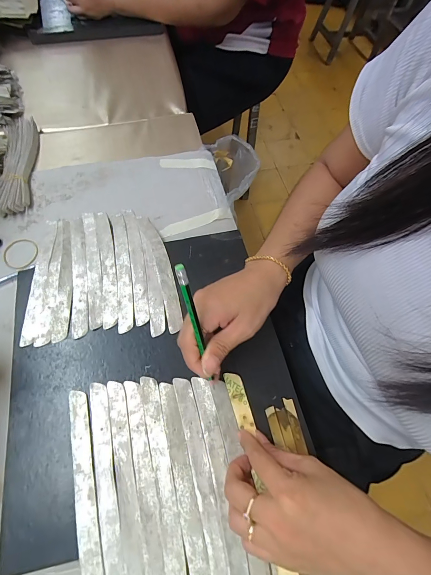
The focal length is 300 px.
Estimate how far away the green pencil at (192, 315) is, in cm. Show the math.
Edge pixels: (178, 263), (202, 354)
Physical size across the line of sight ≈ 8.3 cm
Size in the image = √((202 - 178)² + (354 - 263)²) = 94 px
Distance from the camera = focal length × physical size / size in the image = 300 × 8.3 / 94 = 26.5 cm
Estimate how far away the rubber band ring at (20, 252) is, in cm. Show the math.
Edge pixels: (2, 254), (38, 254)
Physical size across the line of sight ≈ 5.1 cm
Size in the image = 38 - 2 = 36 px
Distance from the camera = focal length × physical size / size in the image = 300 × 5.1 / 36 = 42.5 cm
